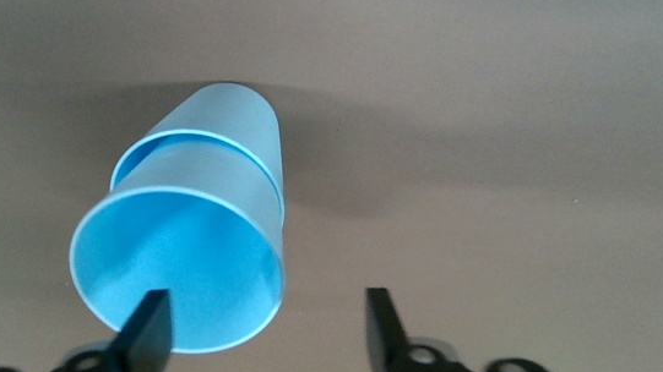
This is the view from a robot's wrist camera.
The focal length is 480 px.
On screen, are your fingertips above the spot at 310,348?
Yes.
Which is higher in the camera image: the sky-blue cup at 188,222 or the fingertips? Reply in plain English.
In the camera image, the sky-blue cup at 188,222 appears higher than the fingertips.
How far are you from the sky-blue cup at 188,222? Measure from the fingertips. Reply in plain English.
Straight-line range from the fingertips to the sky-blue cup at 188,222: 0.084 m.
